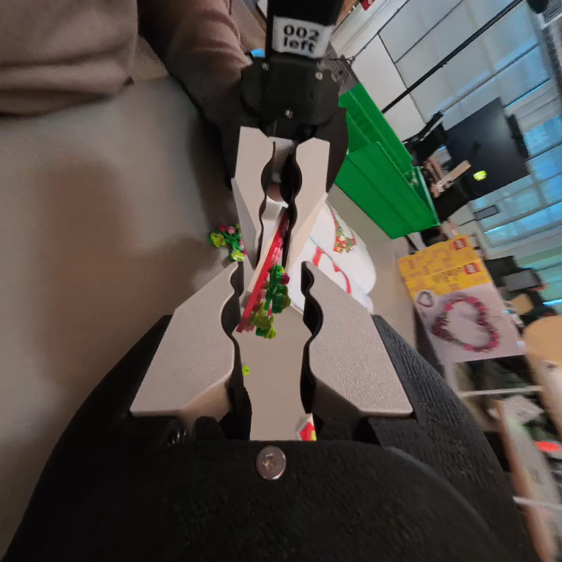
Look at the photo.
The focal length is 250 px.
Question: Any idea how far the spot at pixel [116, 115] is from the spot at pixel [366, 42]?
1. 607.1 centimetres
2. 410.5 centimetres
Answer: 1. 607.1 centimetres

Question: Tell me how far into the scene the spot at pixel [366, 42] sits, measured from the camera.
1. 858.5 centimetres
2. 238.2 centimetres
3. 452.2 centimetres
4. 1629.8 centimetres
Answer: 3. 452.2 centimetres

Question: How far off is the spot at pixel [168, 181] from whoever took this picture?
1. 10.8 centimetres
2. 22.7 centimetres
Answer: 2. 22.7 centimetres

Question: Camera distance of the spot at pixel [124, 53]?
1. 19.0 centimetres
2. 12.9 centimetres
Answer: 1. 19.0 centimetres

